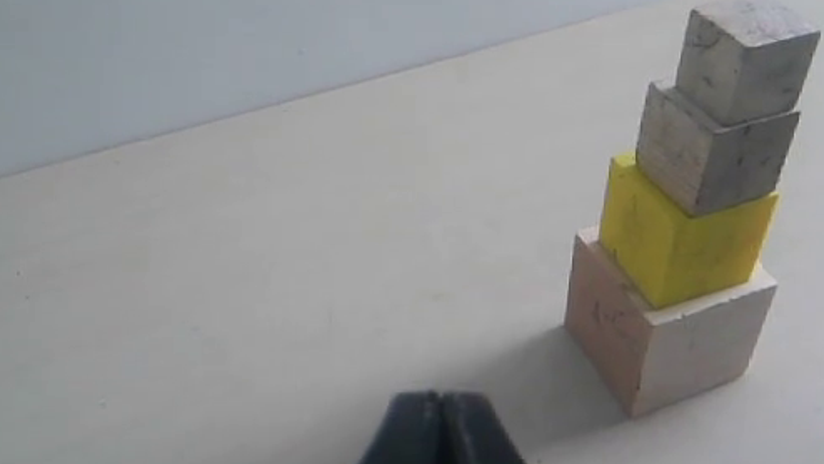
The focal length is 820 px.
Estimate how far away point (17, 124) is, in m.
0.64
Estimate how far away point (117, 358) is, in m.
0.52
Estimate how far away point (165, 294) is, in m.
0.56
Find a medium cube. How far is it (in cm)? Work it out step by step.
Location: (714, 167)
Edges: (639, 140), (780, 171)
Size in the image = √((780 - 639)² + (171 - 140)²) = 144 px
Actual size ≈ 6.7 cm
Depth = focal length · actual size / size in the image = 820 · 6.7 / 144 = 38.2 cm
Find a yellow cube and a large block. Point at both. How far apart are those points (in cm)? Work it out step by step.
Yellow cube: pixel (681, 256), depth ≈ 40.9 cm
Large block: pixel (654, 356), depth ≈ 44.0 cm
Gap across the image ≈ 5.5 cm
Depth gap = 44.0 - 40.9 = 3.1 cm
Straight-line distance = √(gap across the image² + depth gap²) = √(5.5² + 3.1²) = 6.3 cm
